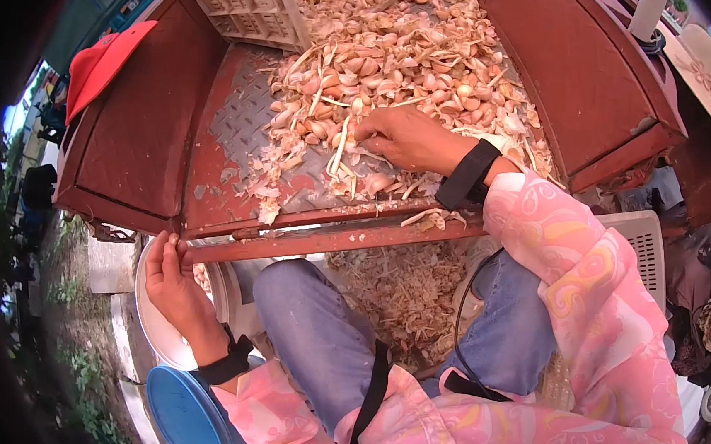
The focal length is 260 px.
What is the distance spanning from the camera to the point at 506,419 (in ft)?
0.520

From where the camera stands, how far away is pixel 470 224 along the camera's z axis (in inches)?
12.47

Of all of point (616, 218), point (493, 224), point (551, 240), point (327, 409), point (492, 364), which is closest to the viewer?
point (551, 240)

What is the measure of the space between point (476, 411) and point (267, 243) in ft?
1.083

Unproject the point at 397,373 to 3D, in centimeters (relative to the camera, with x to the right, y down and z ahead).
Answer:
(6.7, 25.3, 37.0)

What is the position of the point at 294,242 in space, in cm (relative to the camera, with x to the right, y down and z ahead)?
(-8.0, 2.6, 32.8)

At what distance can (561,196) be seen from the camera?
0.175 m

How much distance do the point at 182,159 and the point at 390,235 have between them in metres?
0.369

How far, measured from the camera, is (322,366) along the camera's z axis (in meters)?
0.313

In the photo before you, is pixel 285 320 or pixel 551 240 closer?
pixel 551 240

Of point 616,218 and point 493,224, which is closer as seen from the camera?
point 493,224

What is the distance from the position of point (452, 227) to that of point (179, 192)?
42.5 cm

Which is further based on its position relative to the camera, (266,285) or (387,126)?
(266,285)

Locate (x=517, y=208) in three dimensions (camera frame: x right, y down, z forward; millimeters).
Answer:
(142, -14, 194)

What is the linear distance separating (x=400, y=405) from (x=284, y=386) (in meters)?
0.171

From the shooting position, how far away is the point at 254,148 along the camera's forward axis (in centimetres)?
37.5

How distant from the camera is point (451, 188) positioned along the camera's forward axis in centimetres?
21.2

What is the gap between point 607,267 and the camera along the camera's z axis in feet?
0.444

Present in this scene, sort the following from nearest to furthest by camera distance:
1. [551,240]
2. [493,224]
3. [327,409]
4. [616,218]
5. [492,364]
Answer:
[551,240]
[493,224]
[492,364]
[327,409]
[616,218]

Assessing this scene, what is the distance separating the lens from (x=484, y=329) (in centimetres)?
29.8

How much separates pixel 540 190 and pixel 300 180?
0.948 ft

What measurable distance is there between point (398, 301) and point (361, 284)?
0.401ft

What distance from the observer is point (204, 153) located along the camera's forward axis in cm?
38.9
